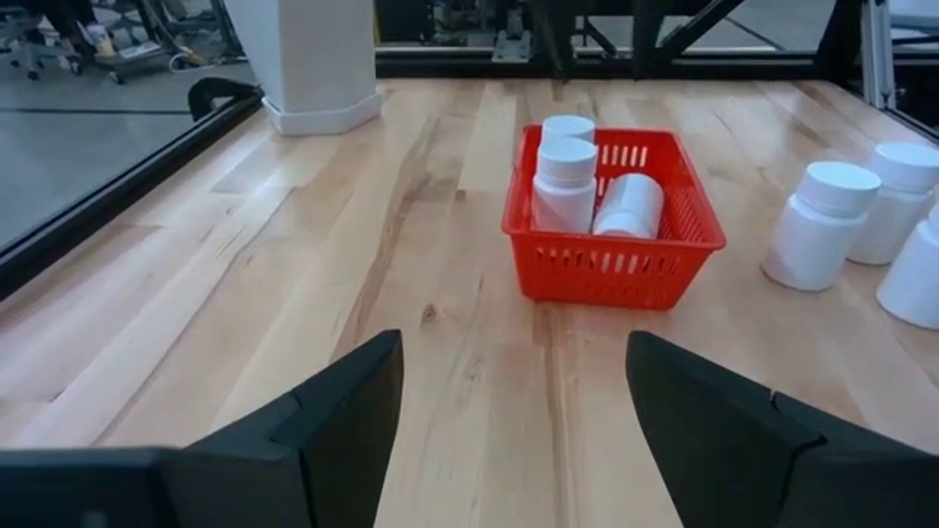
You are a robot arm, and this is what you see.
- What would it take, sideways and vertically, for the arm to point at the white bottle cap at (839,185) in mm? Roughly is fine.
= right 186 and up 11
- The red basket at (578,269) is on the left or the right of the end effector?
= right
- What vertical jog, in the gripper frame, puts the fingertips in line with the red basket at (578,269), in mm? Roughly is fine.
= down 34
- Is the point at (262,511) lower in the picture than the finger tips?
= yes
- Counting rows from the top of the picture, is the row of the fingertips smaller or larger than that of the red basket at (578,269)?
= larger
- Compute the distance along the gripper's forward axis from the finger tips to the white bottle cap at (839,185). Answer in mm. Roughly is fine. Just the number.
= 157
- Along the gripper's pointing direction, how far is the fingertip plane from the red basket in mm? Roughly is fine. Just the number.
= 148
